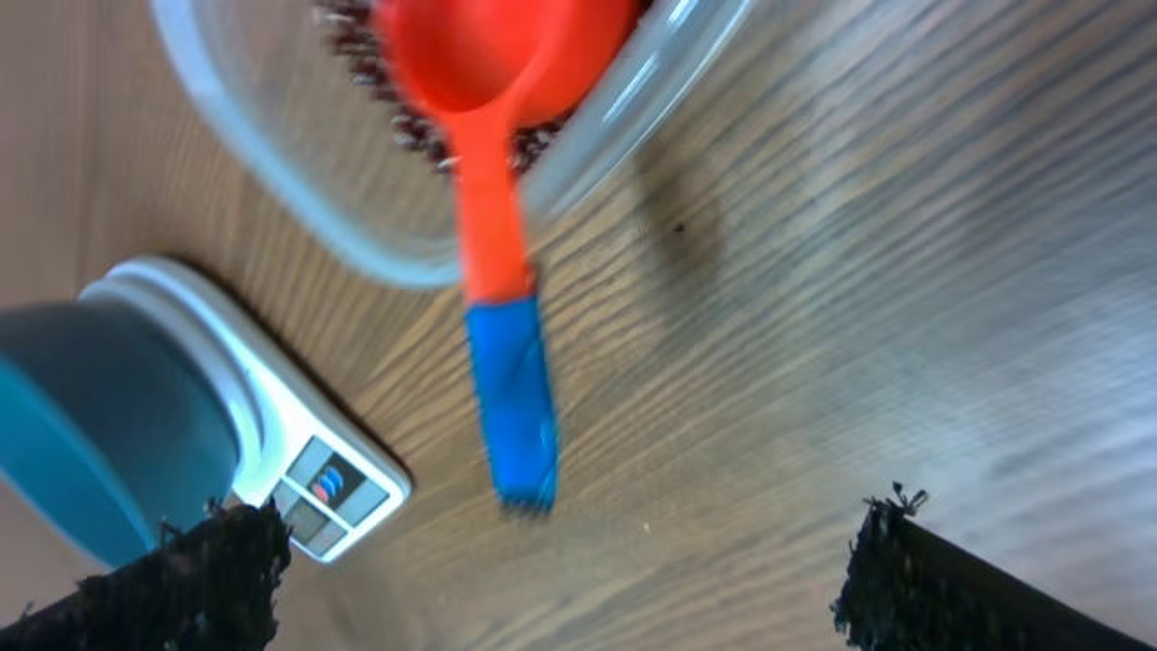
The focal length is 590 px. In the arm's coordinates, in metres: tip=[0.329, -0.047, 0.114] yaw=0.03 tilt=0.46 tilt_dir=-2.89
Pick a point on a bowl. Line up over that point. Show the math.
Bowl: at (299, 123)
Where the gripper would land: (741, 258)
Gap right in the image ≈ -0.193 m
Gap up in the image ≈ 0.025 m
Image right, in the arm's axes = (cos(yaw), sin(yaw)) = (cos(0.03), sin(0.03)) = (1.000, 0.030)
Image up, in the arm's axes = (-sin(yaw), cos(yaw)) = (-0.030, 1.000)
Move = gap right × image right + gap up × image up = -0.193 × (1.000, 0.030) + 0.025 × (-0.030, 1.000) = (-0.194, 0.019) m
Target = tip + move = (0.329, -0.047) + (-0.194, 0.019) = (0.135, -0.028) m
Length of the move = √((-0.194)² + 0.019²) = 0.195 m
Lined up before moving (within 0.02 m)? 0.195 ≥ 0.02, so no
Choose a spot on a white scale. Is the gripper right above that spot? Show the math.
White scale: at (315, 467)
Where the gripper would land: (741, 258)
Gap right in the image ≈ -0.220 m
Gap up in the image ≈ -0.169 m
Image right, in the arm's axes = (cos(yaw), sin(yaw)) = (cos(0.03), sin(0.03)) = (1.000, 0.030)
Image up, in the arm's axes = (-sin(yaw), cos(yaw)) = (-0.030, 1.000)
Move = gap right × image right + gap up × image up = -0.220 × (1.000, 0.030) + (-0.169) × (-0.030, 1.000) = (-0.215, -0.176) m
Target = tip + move = (0.329, -0.047) + (-0.215, -0.176) = (0.114, -0.223) m
Length of the move = √((-0.215)² + (-0.176)²) = 0.278 m
Lined up (within 0.02 m)? 0.278 ≥ 0.02, so no
